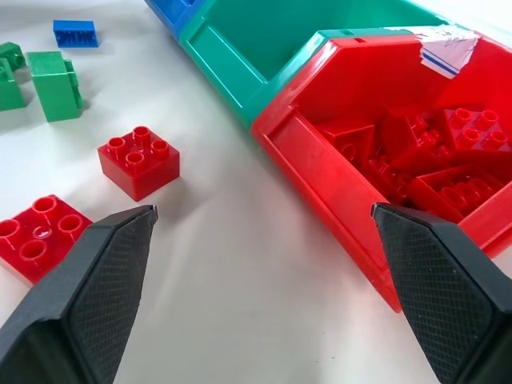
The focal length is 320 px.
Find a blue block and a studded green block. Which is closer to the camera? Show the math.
Blue block: pixel (74, 34), depth ≈ 25.5 cm
Studded green block: pixel (14, 63), depth ≈ 22.1 cm
Comparison: 22.1 < 25.5
Closer: studded green block
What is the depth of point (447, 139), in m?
0.182
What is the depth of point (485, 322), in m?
0.056
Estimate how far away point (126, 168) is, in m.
0.163
